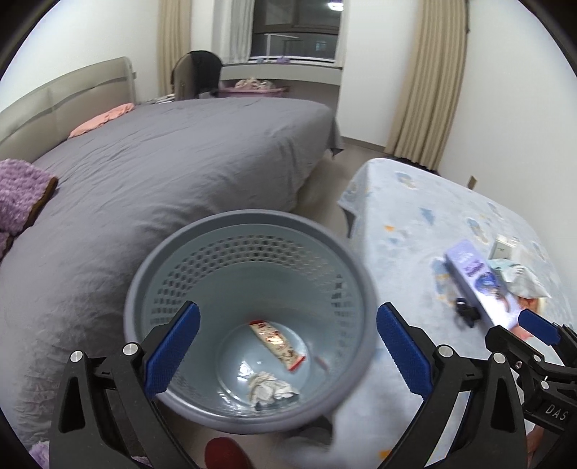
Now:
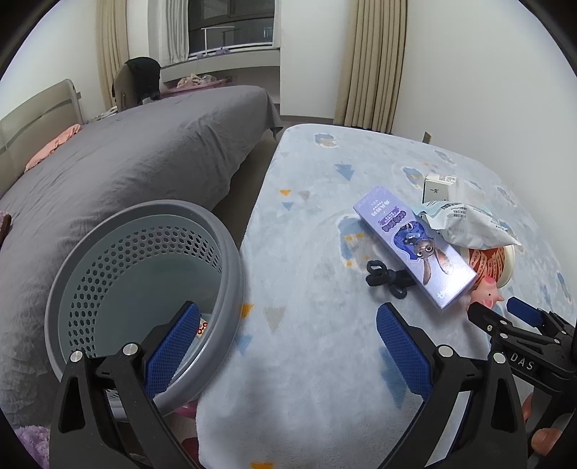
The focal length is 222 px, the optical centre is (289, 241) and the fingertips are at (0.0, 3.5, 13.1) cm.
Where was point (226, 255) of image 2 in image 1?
[367, 279]
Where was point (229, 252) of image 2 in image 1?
[368, 276]
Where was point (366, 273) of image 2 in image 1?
[453, 306]
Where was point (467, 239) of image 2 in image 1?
[520, 289]
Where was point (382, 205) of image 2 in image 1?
[467, 255]
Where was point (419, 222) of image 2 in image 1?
[493, 274]
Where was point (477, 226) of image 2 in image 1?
[527, 282]
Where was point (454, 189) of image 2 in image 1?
[515, 251]
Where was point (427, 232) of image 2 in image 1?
[497, 282]
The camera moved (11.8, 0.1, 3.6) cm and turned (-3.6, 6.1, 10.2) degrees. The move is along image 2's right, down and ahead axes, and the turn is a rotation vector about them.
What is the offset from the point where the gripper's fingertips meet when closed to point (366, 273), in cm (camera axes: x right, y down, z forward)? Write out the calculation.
Same point in image 1: (453, 306)
Lens distortion: too large to triangulate
Estimated depth ~ 20.8 cm
Right of the camera ~ 7.6 cm
Down from the camera ~ 3.2 cm
Offset = (right, down, depth) - fingertips = (7.6, 3.2, 20.8) - (0.0, 3.5, 13.1) = (7.6, -0.3, 7.7) cm
If I closed now, would that point be between the fingertips? no
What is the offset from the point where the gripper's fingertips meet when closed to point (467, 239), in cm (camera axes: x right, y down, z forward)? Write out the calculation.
Same point in image 1: (520, 289)
Lens distortion: too large to triangulate
Estimated depth ~ 14.9 cm
Right of the camera ~ 15.7 cm
Down from the camera ~ -0.3 cm
Offset = (right, down, depth) - fingertips = (15.7, -0.3, 14.9) - (0.0, 3.5, 13.1) = (15.7, -3.8, 1.8) cm
If I closed now, would that point be between the fingertips? no
